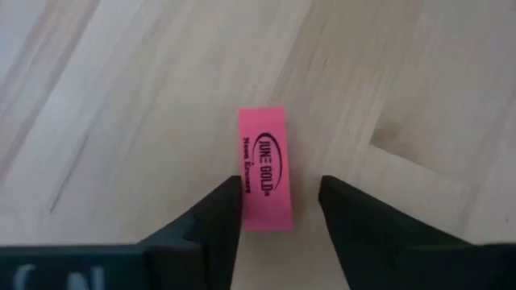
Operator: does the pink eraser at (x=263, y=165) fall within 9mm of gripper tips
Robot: No.
